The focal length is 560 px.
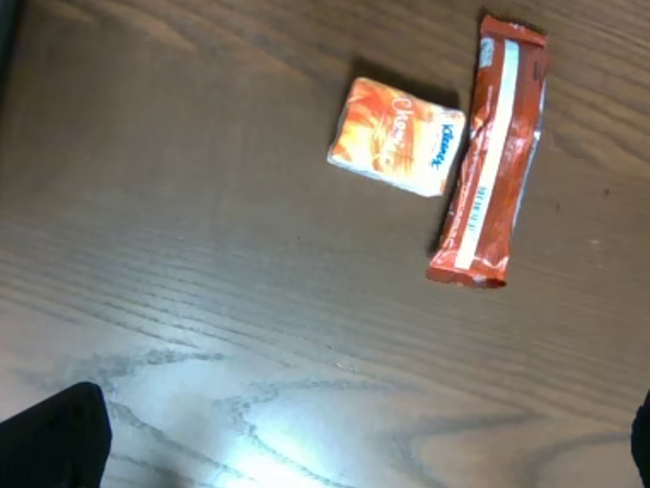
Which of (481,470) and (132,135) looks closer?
(132,135)

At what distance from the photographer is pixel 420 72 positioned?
0.35 meters

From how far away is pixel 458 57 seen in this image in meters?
0.36

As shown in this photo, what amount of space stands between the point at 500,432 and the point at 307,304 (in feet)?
0.54

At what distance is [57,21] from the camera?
340mm

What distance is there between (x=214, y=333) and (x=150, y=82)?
162 mm

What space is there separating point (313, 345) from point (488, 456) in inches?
5.83

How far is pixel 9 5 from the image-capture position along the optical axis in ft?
1.07

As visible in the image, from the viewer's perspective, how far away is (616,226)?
1.227 feet

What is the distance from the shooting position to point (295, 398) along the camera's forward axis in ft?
1.22

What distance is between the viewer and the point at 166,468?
14.65 inches

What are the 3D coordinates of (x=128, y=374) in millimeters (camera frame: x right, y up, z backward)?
(-124, -82, -365)

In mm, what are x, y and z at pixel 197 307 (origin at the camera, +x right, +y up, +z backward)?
(-81, -40, -363)

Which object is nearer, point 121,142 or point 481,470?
point 121,142

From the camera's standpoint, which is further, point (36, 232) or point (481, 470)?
point (481, 470)

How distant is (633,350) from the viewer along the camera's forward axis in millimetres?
384

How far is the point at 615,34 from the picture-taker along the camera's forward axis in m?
0.36

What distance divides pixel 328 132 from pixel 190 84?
91 mm

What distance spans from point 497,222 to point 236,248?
0.17m

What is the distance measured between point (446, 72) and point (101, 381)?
11.71 inches

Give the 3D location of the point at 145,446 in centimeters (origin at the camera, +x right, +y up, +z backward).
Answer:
(-11.4, -12.9, -37.0)
